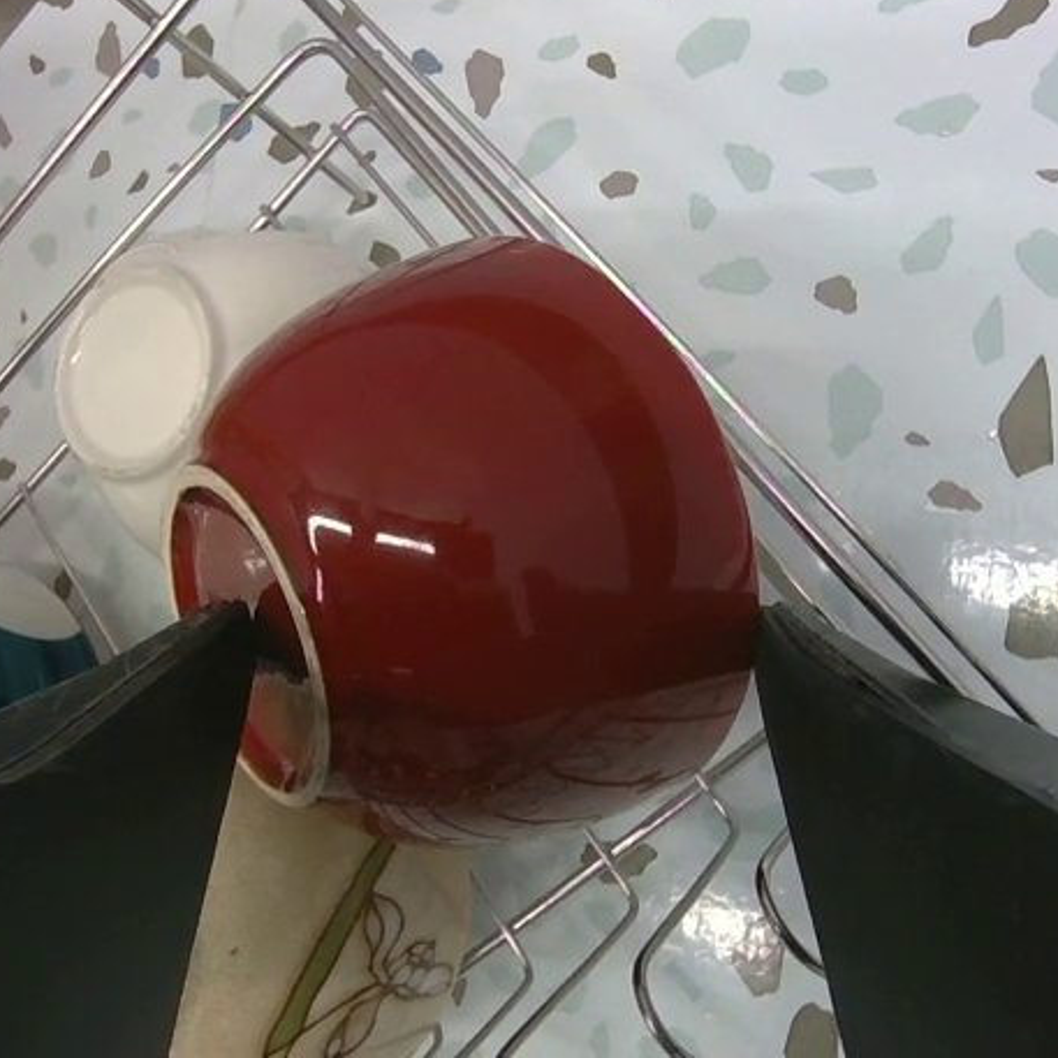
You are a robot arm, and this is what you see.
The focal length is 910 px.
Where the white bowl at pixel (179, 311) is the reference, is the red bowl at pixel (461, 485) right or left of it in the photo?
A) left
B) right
B)
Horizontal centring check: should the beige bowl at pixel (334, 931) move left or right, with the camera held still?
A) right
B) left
A)
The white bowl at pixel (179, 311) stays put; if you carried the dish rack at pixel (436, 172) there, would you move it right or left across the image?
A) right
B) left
B)
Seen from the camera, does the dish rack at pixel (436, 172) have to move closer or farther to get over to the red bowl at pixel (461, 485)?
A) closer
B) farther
A)
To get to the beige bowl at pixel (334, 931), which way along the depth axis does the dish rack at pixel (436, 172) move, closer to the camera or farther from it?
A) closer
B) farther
A)
